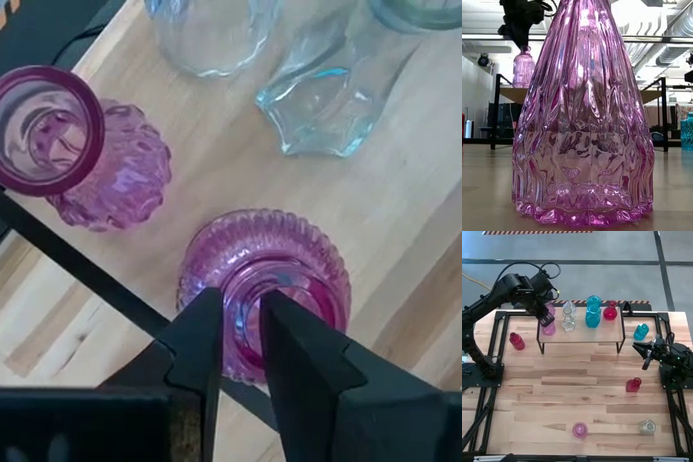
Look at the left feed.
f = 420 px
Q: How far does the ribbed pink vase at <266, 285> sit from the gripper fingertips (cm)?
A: 0.8 centimetres.
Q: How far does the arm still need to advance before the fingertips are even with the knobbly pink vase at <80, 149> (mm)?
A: 25 millimetres.
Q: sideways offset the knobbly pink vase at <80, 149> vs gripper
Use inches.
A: Left: 1.9 inches.
